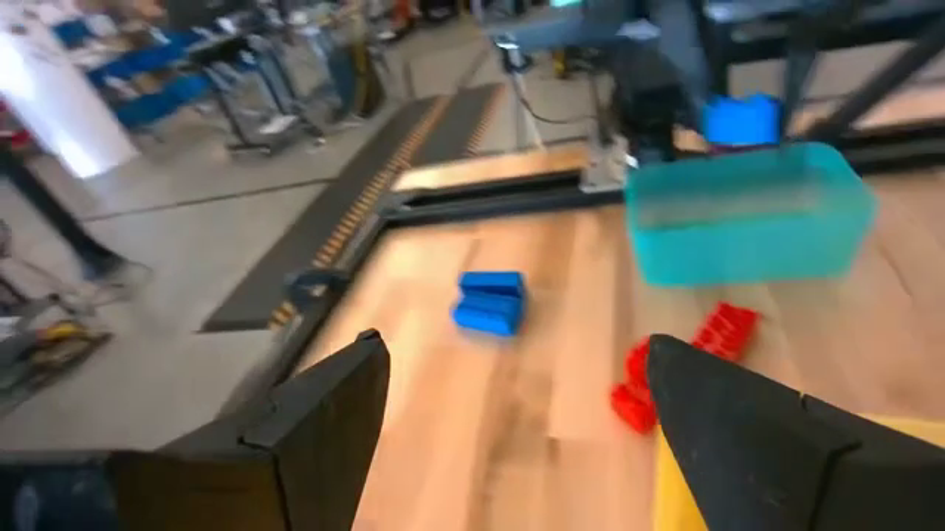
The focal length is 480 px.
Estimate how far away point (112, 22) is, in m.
4.00
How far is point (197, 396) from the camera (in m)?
1.80
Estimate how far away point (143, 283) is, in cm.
271.3
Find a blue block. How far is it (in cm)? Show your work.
Location: (488, 311)
Edge pixels: (457, 305), (520, 319)
Span in the image = sqrt((520 - 457)^2 + (319 - 305)^2) = 65 px
Physical span: about 6.3 cm
Depth = focal length * physical span / span in the image = 480 * 6.3 / 65 = 46.5 cm
